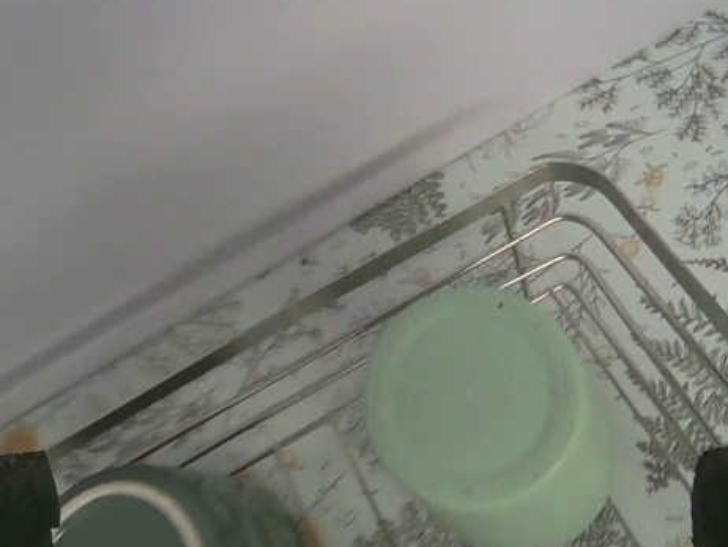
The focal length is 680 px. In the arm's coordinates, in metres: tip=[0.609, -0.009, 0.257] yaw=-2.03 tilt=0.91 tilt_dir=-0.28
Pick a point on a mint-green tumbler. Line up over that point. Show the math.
Mint-green tumbler: at (489, 431)
Spot straight below the gripper: (452, 525)
Error right in the picture ≈ 0.011 m
Error up in the picture ≈ 0.022 m
Picture right, in the arm's axes = (cos(yaw), sin(yaw)) = (cos(-2.03), sin(-2.03)) = (-0.443, -0.896)
Picture up, in the arm's axes = (-sin(yaw), cos(yaw)) = (0.896, -0.443)
Move = error right · picture right + error up · picture up = 0.011 · (-0.443, -0.896) + 0.022 · (0.896, -0.443) = (0.015, -0.020) m
Target = tip + move = (0.609, -0.009) + (0.015, -0.020) = (0.624, -0.029) m
Length of the move = √(0.015² + (-0.020)²) = 0.025 m
Lined up before the move (within 0.02 m)? 0.025 ≥ 0.02, so no
